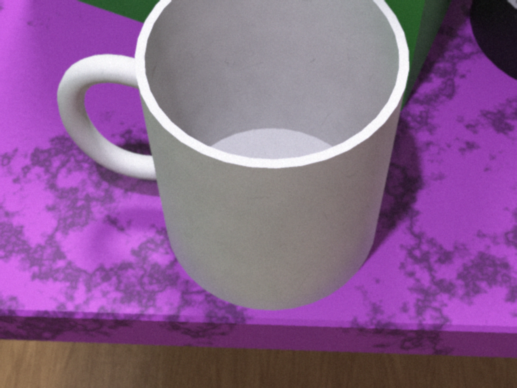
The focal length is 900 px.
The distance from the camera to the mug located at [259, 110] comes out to 393 millimetres.
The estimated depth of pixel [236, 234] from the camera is 313 millimetres.
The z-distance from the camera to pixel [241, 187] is 286 millimetres.
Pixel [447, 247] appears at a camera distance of 377 millimetres.
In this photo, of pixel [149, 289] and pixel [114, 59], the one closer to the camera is pixel [114, 59].
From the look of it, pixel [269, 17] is 344 millimetres from the camera.
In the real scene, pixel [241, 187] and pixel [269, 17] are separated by 88 millimetres, point to point.
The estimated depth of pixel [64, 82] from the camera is 324 millimetres.
